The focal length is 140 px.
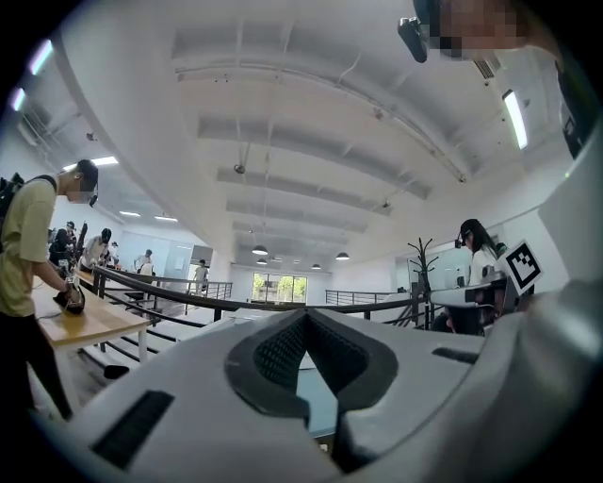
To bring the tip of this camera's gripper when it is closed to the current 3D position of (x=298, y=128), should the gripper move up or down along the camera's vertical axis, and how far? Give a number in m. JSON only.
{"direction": "up", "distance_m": 2.112}

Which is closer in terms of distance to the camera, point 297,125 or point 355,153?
point 297,125

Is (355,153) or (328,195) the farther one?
(328,195)

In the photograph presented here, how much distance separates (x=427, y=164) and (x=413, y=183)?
0.760m

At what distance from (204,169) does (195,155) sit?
21.52 inches

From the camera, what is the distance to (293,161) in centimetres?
302.0

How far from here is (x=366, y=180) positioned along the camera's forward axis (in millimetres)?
3373

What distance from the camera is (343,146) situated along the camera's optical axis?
8.299ft

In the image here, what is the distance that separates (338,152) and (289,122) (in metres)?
1.172

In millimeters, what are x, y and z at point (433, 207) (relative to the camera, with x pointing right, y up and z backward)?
(4276, 1107, -3617)

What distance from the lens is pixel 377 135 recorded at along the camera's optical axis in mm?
2132

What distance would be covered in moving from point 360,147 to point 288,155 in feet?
4.976

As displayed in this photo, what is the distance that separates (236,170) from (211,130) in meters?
1.149

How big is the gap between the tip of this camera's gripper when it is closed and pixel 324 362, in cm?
4.3

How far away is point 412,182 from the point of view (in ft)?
10.203

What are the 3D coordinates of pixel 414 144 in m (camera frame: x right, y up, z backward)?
(2.226, 1.925, -2.094)

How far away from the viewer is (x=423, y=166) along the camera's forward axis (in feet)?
8.387

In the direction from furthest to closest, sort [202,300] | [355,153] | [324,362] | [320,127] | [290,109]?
[355,153] > [320,127] > [290,109] > [202,300] > [324,362]

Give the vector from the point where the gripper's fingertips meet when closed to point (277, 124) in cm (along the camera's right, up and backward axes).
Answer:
(-46.2, 214.6, -202.5)

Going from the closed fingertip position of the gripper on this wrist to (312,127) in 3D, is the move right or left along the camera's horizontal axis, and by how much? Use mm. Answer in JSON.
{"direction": "right", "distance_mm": 166}

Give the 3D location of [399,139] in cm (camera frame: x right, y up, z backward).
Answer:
(186.9, 196.0, -207.9)

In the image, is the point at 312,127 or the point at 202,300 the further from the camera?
the point at 312,127

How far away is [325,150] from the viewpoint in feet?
8.686

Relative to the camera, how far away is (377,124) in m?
1.928

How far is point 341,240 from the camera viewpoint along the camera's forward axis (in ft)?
20.806

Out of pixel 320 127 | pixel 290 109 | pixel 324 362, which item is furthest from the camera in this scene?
pixel 320 127

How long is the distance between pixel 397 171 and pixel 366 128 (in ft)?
4.821
